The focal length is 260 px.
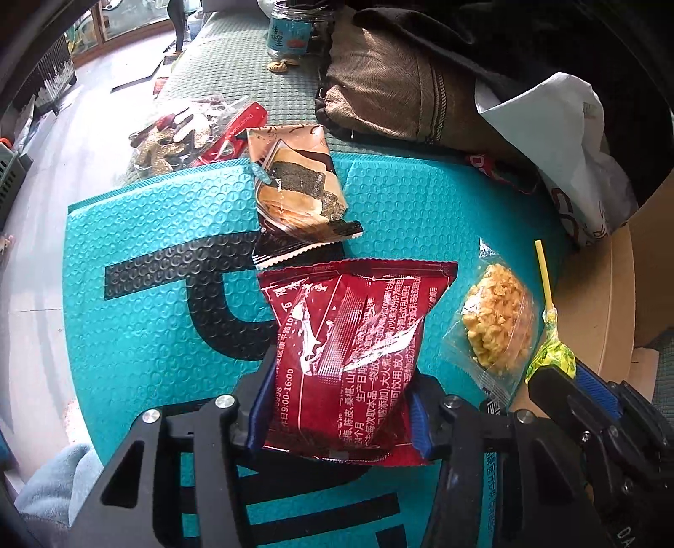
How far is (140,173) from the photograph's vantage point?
0.508 feet

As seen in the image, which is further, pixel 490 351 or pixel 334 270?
pixel 490 351

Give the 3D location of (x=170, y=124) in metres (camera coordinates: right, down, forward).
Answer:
(-0.141, -0.135, 0.153)

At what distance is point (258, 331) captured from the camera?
14.8cm

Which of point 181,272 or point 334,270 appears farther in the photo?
point 181,272

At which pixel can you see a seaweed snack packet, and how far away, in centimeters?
(294, 185), 14.8 centimeters

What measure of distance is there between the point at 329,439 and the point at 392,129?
0.246 meters

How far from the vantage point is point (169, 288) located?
0.448 feet

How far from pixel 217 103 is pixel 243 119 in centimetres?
6.1

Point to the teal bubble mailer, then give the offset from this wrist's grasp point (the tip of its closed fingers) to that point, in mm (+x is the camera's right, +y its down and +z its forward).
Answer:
(147, 252), offset (-125, -56, 7)

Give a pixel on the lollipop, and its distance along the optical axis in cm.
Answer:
(552,358), 8.2 cm

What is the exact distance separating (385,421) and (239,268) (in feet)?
0.391

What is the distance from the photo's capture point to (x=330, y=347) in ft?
0.308

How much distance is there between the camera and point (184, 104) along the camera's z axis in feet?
0.518

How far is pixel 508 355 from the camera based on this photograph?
0.162m

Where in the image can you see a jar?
(294, 30)

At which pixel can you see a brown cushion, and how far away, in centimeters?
[400,84], 18.2 centimeters

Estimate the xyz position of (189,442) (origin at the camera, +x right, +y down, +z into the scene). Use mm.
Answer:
(-47, 50, 61)

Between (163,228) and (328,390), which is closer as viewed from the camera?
(328,390)

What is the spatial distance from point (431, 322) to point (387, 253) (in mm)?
60

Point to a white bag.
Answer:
[581,139]

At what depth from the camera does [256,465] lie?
0.127 metres

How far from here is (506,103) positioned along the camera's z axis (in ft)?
0.449
